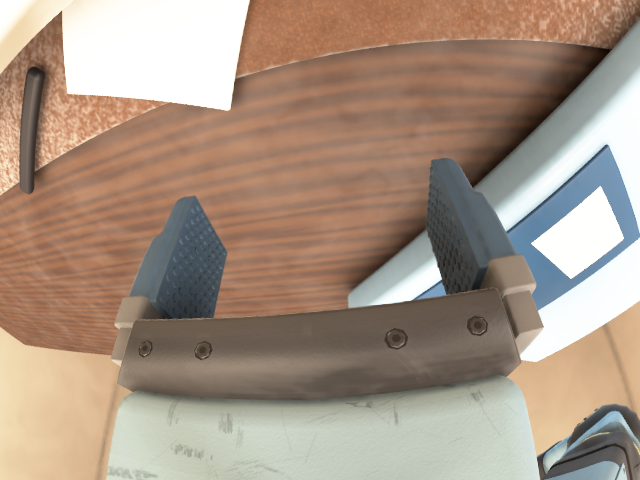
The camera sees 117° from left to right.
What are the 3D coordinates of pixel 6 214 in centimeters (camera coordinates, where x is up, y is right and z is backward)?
(3.2, -39.4, -25.2)

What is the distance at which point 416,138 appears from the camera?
213 mm

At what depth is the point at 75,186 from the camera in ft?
0.766

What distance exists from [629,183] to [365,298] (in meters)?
0.276

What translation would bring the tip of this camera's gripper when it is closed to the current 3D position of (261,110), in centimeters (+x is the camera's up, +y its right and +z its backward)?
(7.5, -3.8, -6.6)

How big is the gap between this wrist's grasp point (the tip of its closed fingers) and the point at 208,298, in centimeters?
5.8

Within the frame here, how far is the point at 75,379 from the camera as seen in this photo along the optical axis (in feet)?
5.350

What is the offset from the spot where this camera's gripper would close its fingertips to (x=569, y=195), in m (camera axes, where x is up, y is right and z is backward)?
(0.020, 0.183, -0.045)

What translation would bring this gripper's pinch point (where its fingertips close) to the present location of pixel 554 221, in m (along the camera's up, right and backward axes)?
(0.002, 0.184, -0.066)

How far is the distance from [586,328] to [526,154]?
450 millimetres

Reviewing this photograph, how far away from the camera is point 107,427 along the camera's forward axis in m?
1.760

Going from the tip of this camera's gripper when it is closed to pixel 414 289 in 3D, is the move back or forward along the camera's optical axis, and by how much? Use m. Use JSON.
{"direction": "forward", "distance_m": 0.135}

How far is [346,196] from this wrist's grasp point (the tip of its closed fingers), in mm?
127

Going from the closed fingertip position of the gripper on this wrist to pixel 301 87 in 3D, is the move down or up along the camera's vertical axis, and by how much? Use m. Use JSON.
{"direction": "up", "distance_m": 0.086}

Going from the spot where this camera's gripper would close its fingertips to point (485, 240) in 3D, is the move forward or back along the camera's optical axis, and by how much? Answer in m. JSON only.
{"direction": "back", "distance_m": 0.051}

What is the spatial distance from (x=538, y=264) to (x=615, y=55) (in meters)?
0.192

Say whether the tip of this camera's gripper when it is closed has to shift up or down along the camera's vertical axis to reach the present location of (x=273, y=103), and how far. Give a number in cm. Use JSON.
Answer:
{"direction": "up", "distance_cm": 7.8}

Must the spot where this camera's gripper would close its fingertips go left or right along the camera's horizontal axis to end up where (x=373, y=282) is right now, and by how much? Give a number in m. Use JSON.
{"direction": "right", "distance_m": 0.055}

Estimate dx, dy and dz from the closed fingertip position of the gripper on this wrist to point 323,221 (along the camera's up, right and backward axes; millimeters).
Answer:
(4, 5, -143)

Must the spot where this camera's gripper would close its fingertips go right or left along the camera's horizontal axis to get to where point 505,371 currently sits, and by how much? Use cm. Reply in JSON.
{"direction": "right", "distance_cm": 4.0}
